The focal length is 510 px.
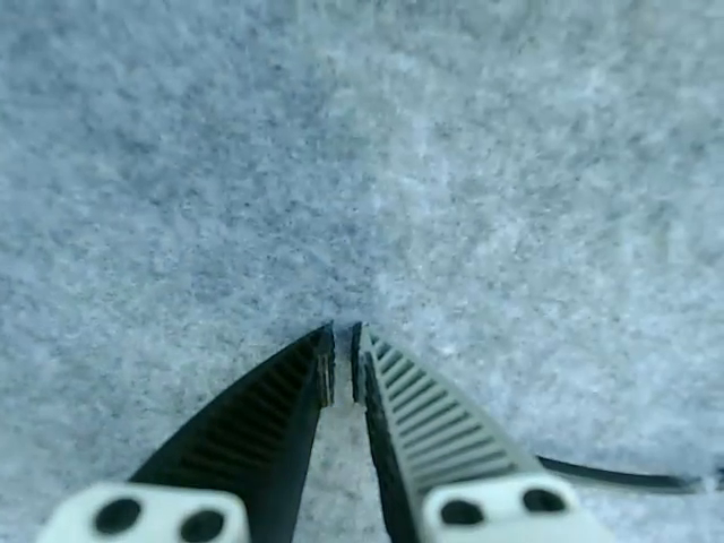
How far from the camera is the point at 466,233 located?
0.13 meters

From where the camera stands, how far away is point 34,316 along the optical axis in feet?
0.45

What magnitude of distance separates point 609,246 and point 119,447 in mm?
145

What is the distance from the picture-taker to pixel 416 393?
0.10 m

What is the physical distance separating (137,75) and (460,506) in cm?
11.1

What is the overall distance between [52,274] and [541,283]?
126mm

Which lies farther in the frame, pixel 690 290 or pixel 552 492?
pixel 690 290

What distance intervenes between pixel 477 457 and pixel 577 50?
0.293ft

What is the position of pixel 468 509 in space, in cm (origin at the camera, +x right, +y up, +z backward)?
(1.6, -3.4, -7.5)

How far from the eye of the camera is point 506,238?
127mm

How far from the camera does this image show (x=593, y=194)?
0.12m

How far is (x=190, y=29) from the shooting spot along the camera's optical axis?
11.4 centimetres

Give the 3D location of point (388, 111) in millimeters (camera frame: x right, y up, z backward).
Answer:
(7, 38, -119)

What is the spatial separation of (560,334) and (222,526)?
9.6 cm

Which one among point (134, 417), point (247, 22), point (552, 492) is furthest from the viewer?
point (134, 417)

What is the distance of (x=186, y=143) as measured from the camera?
12.2cm

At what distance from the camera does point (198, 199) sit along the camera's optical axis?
127mm

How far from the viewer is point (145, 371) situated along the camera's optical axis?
0.462ft

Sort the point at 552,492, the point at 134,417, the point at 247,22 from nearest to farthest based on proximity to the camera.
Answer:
the point at 552,492 → the point at 247,22 → the point at 134,417

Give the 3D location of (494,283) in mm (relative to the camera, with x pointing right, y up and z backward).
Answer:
(35, -2, -131)

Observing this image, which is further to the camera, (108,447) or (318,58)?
(108,447)

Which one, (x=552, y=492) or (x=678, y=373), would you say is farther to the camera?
(x=678, y=373)

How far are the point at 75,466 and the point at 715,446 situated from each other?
18.3 cm
